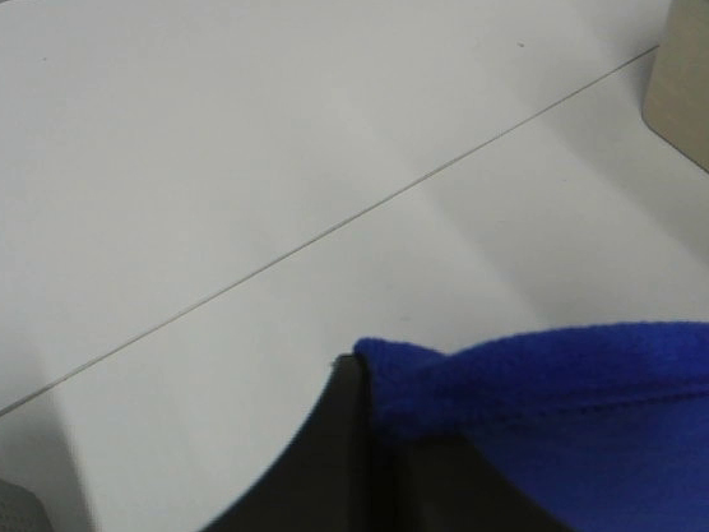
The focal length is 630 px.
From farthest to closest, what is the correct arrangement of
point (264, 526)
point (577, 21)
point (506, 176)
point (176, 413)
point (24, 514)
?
point (577, 21), point (506, 176), point (176, 413), point (24, 514), point (264, 526)

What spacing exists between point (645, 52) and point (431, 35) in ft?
0.837

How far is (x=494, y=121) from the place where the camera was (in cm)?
70.8

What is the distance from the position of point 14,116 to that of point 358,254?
1.593 feet

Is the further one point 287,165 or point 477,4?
point 477,4

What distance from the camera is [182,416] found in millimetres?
592

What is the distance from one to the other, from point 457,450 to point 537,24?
2.585ft

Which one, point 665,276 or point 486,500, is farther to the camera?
point 665,276

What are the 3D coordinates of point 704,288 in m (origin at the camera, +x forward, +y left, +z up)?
(0.589, -0.328, -0.021)

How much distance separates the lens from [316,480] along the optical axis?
0.253ft

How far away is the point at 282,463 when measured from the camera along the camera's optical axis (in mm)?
82

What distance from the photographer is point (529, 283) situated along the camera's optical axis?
612 mm

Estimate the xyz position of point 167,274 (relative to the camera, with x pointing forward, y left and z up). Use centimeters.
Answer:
(66.3, 19.4, -0.9)

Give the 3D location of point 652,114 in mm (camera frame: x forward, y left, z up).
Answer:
(648, -311, 159)

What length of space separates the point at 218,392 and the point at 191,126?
0.332 m

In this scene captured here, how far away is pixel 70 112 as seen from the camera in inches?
30.98

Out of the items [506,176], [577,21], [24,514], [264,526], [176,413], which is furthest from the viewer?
[577,21]

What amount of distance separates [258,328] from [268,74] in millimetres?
340

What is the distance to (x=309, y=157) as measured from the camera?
2.341 feet

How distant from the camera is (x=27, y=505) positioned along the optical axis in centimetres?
53.7

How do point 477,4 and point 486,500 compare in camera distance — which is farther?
point 477,4

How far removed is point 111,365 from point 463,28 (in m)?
0.565

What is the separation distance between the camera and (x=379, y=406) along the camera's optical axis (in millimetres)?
98
